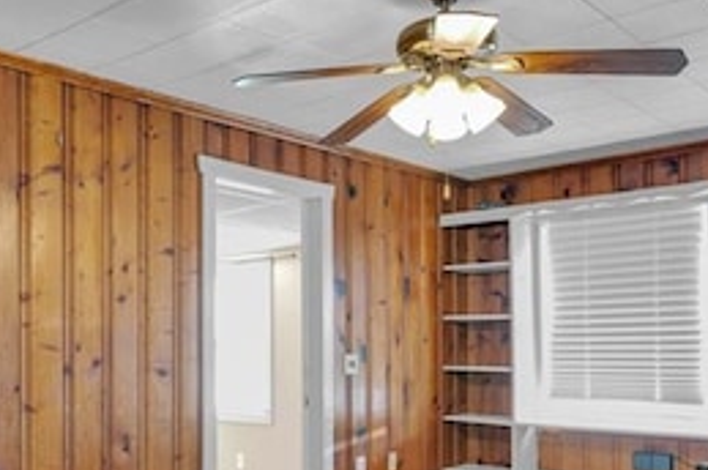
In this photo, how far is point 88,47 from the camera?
128 inches

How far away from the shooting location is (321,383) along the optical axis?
15.2ft

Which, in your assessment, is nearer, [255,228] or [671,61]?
[671,61]

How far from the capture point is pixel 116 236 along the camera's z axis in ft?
12.0

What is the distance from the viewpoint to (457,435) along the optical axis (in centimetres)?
566

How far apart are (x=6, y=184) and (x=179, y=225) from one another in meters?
0.89

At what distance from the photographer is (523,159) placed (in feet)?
17.4

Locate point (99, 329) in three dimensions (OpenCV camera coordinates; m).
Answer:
(-1.10, 0.41, 3.53)

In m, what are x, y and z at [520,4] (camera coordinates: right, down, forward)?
(0.53, -0.74, 2.96)

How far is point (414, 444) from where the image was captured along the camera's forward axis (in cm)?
531

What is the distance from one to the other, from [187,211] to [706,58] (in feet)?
7.49

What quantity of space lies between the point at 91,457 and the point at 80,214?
1.03 m

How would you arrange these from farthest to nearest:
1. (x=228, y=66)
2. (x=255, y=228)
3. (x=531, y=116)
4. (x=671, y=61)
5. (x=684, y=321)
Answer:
(x=255, y=228), (x=684, y=321), (x=228, y=66), (x=531, y=116), (x=671, y=61)

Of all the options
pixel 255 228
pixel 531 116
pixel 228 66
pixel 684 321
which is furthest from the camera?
pixel 255 228

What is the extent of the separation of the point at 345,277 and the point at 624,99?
1.72m

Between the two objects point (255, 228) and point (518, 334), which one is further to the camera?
point (255, 228)

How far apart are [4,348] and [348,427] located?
2206mm

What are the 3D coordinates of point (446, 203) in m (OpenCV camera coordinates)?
(0.60, -0.18, 5.81)

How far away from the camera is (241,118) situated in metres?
4.26

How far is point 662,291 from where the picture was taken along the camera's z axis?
4.99 metres

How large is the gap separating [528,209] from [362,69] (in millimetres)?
2961

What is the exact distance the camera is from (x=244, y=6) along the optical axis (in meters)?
2.91

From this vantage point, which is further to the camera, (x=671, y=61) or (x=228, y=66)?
(x=228, y=66)
